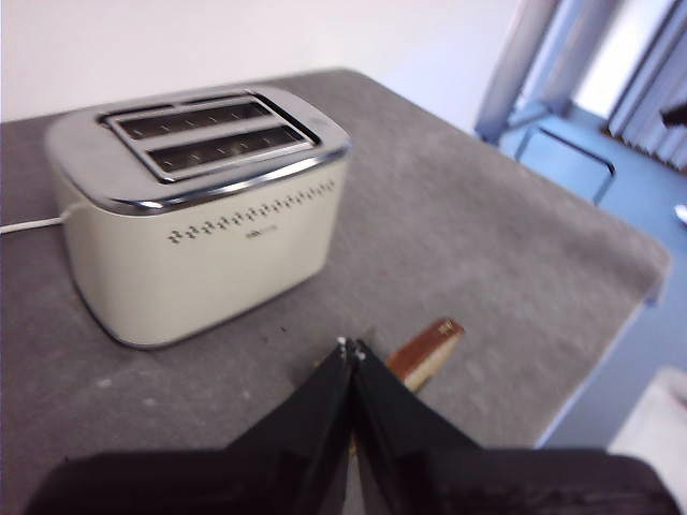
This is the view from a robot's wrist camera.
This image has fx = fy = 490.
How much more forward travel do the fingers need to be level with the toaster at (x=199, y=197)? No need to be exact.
25 centimetres
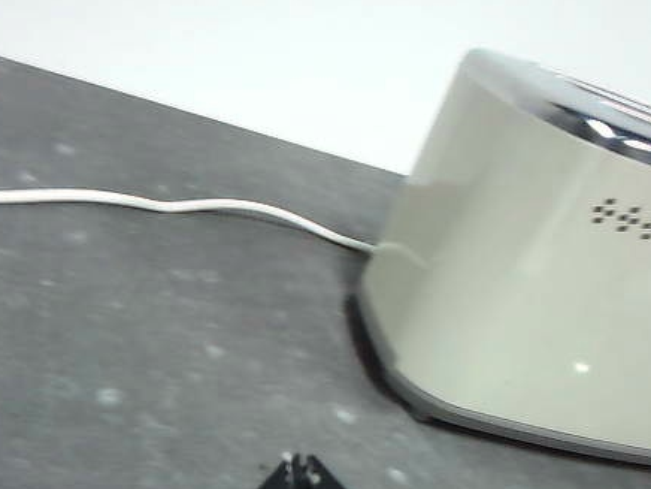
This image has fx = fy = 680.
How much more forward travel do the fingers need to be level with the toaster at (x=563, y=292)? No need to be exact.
20 centimetres
